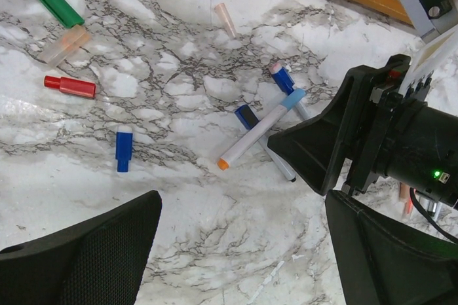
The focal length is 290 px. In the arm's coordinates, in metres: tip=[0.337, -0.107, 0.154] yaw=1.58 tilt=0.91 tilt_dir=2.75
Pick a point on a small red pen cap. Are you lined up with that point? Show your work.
Small red pen cap: at (71, 86)
Spot straight below the gripper: (181, 171)
Error right in the picture ≈ -0.087 m
Error up in the picture ≈ 0.072 m
Picture right, in the arm's axes = (cos(yaw), sin(yaw)) = (cos(1.58), sin(1.58)) = (-0.009, 1.000)
Picture up, in the arm's axes = (-sin(yaw), cos(yaw)) = (-1.000, -0.009)
Move = error right × picture right + error up × picture up = -0.087 × (-0.009, 1.000) + 0.072 × (-1.000, -0.009) = (-0.071, -0.088) m
Goal = tip + move = (0.337, -0.107) + (-0.071, -0.088) = (0.266, -0.195) m
Distance to move = √((-0.071)² + (-0.088)²) = 0.113 m
Lined up (within 0.02 m)? 0.113 ≥ 0.02, so no
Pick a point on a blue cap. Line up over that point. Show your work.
Blue cap: at (124, 137)
Spot straight below the gripper: (181, 171)
Error right in the picture ≈ -0.051 m
Error up in the picture ≈ 0.032 m
Picture right, in the arm's axes = (cos(yaw), sin(yaw)) = (cos(1.58), sin(1.58)) = (-0.009, 1.000)
Picture up, in the arm's axes = (-sin(yaw), cos(yaw)) = (-1.000, -0.009)
Move = error right × picture right + error up × picture up = -0.051 × (-0.009, 1.000) + 0.032 × (-1.000, -0.009) = (-0.032, -0.051) m
Goal = tip + move = (0.337, -0.107) + (-0.032, -0.051) = (0.305, -0.158) m
Distance to move = √((-0.032)² + (-0.051)²) = 0.060 m
Lined up before moving (within 0.02 m)? 0.060 ≥ 0.02, so no
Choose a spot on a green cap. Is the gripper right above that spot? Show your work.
Green cap: at (67, 16)
Spot straight below the gripper: (181, 171)
Error right in the picture ≈ -0.088 m
Error up in the picture ≈ 0.125 m
Picture right, in the arm's axes = (cos(yaw), sin(yaw)) = (cos(1.58), sin(1.58)) = (-0.009, 1.000)
Picture up, in the arm's axes = (-sin(yaw), cos(yaw)) = (-1.000, -0.009)
Move = error right × picture right + error up × picture up = -0.088 × (-0.009, 1.000) + 0.125 × (-1.000, -0.009) = (-0.124, -0.089) m
Goal = tip + move = (0.337, -0.107) + (-0.124, -0.089) = (0.213, -0.196) m
Distance to move = √((-0.124)² + (-0.089)²) = 0.153 m
Lined up (within 0.02 m)? 0.153 ≥ 0.02, so no
